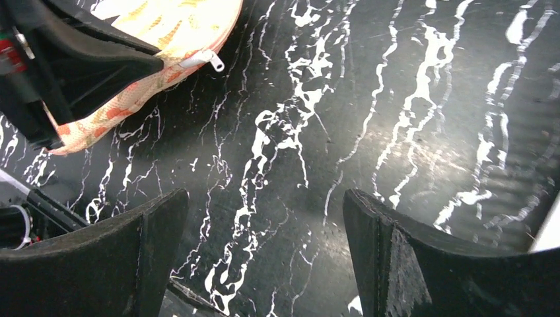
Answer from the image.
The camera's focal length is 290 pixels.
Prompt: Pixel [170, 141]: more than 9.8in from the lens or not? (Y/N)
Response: Y

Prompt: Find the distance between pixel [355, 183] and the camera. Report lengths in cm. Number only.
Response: 26.0

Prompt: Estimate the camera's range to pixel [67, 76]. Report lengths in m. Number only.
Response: 0.170

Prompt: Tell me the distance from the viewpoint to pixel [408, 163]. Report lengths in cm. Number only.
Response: 24.5

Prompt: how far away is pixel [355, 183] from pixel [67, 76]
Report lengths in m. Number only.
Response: 0.227

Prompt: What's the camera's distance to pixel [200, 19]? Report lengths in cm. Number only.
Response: 22.0

